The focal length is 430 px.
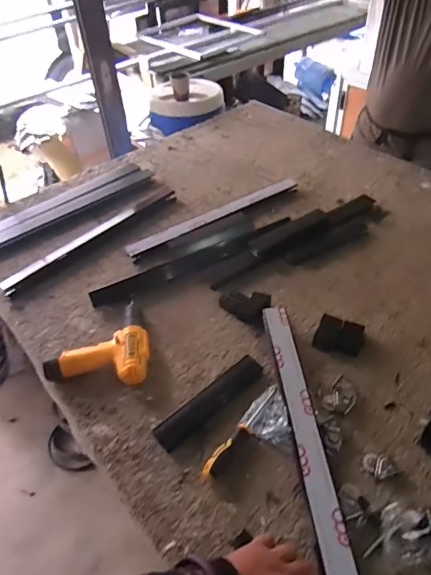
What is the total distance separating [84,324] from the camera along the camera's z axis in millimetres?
948

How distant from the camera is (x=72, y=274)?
1.059 meters

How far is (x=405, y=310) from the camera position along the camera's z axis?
93.2cm

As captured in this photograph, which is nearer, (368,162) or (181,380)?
(181,380)

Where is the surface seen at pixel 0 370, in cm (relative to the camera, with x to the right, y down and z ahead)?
(-68.7, 26.4, 136.0)

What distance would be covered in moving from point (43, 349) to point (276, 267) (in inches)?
21.99

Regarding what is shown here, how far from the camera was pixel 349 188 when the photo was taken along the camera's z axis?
1258 millimetres

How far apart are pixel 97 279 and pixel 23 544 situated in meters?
1.037

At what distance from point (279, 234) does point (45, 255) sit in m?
0.612

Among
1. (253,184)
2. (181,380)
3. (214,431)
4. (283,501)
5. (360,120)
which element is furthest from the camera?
(360,120)

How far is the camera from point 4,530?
1448 millimetres

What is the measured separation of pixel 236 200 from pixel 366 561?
0.915m

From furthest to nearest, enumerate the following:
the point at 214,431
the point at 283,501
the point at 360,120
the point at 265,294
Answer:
the point at 360,120 → the point at 265,294 → the point at 214,431 → the point at 283,501

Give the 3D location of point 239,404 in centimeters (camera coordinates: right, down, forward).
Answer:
(4.4, 21.2, 78.3)

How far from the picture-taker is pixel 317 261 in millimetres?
1062

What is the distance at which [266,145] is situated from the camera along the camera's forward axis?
1503 mm

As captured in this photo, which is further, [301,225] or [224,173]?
[224,173]

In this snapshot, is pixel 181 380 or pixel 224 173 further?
pixel 224 173

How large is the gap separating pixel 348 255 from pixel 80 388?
697mm

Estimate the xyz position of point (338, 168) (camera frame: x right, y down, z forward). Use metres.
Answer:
(0.383, -0.372, 1.337)

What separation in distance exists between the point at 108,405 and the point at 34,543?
1.014 m

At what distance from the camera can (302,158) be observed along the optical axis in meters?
1.404

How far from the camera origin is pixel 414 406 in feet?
2.541
